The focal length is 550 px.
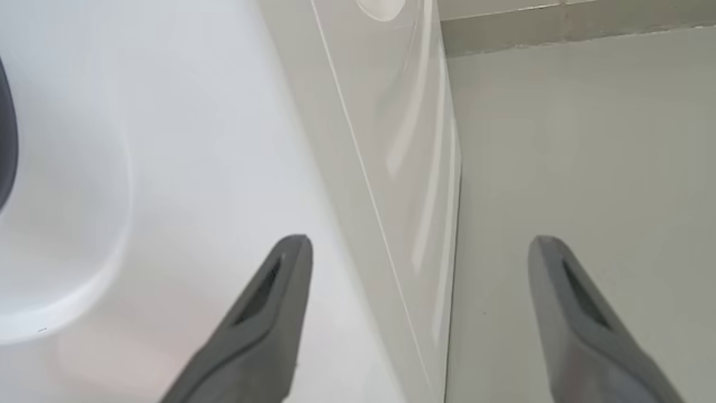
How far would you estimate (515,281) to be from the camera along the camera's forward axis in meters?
0.595

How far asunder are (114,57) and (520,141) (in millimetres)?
638

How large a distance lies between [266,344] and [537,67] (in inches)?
35.74

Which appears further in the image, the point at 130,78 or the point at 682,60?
the point at 682,60

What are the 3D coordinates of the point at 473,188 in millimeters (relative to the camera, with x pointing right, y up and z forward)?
(154, 17, 719)

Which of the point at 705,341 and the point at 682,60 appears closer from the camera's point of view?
the point at 705,341

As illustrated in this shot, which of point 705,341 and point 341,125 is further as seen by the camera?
point 705,341

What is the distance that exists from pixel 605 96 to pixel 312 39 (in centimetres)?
68.5

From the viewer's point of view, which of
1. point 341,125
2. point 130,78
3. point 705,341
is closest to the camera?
point 130,78

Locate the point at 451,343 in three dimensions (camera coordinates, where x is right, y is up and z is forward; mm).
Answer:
(95, -143, 557)

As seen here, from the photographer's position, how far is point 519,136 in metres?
0.774

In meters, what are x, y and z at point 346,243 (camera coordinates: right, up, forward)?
(-0.005, -0.021, 0.275)

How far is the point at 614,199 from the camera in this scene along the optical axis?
2.107ft

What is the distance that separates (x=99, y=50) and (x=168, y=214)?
8.5 centimetres

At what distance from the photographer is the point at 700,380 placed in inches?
18.26

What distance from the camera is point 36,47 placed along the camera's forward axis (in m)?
0.244

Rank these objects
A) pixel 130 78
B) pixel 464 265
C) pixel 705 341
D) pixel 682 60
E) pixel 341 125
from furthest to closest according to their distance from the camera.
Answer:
1. pixel 682 60
2. pixel 464 265
3. pixel 705 341
4. pixel 341 125
5. pixel 130 78

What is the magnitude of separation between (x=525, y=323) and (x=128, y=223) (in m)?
0.406

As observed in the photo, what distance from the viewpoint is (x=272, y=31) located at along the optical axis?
205 millimetres

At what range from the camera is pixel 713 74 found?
75.9 cm

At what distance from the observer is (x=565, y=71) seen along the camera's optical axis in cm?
86.2

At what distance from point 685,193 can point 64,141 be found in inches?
24.93

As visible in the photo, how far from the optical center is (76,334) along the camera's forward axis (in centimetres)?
37.1
